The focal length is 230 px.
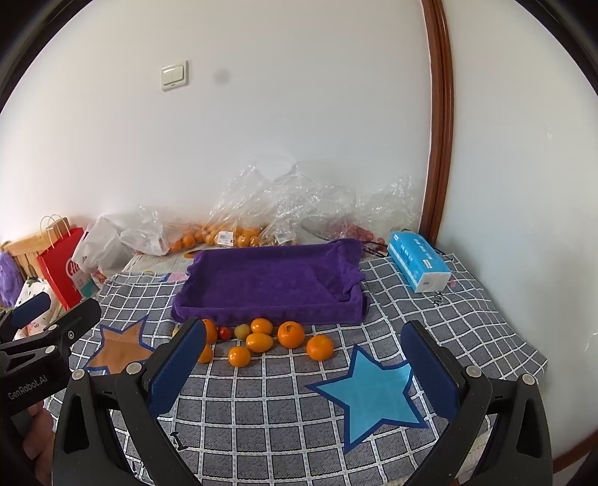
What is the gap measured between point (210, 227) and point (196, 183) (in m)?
0.150

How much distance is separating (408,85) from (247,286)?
28.19 inches

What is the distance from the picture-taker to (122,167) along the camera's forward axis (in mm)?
549

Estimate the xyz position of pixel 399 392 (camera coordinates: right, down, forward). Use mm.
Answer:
(133, 190, 256)

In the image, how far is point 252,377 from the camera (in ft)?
0.948

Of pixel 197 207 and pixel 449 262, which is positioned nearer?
pixel 449 262

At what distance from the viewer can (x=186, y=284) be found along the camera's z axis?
40.7 centimetres

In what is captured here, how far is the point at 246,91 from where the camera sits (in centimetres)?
49.5

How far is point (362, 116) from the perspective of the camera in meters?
0.554

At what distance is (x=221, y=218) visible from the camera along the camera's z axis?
1.972ft

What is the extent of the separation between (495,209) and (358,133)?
1.403 feet

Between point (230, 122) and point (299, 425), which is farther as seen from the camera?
point (230, 122)

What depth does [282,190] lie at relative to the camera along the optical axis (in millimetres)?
600

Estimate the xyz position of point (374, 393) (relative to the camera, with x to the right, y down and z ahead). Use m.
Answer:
(0.096, 0.188, 0.260)

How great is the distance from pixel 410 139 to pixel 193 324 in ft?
2.404

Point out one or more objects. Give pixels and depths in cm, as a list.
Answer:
- empty purple tray (269,284): 46.9 cm
- checked cloth (262,411): 24.1 cm
- loose fruits (262,342): 32.4 cm
- blue tissue pack (419,265): 41.7 cm

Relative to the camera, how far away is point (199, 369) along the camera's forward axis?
29.1 centimetres

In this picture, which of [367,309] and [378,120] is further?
[378,120]
